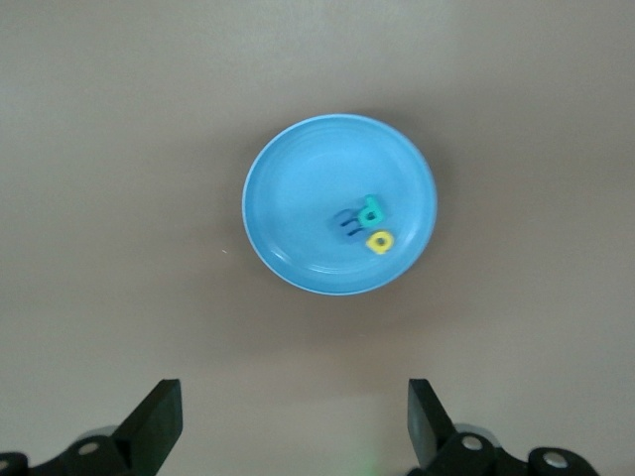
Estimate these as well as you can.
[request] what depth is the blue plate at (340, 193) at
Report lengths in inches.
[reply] The depth is 16.0 in.
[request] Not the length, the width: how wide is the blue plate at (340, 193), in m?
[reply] 0.197 m or so.
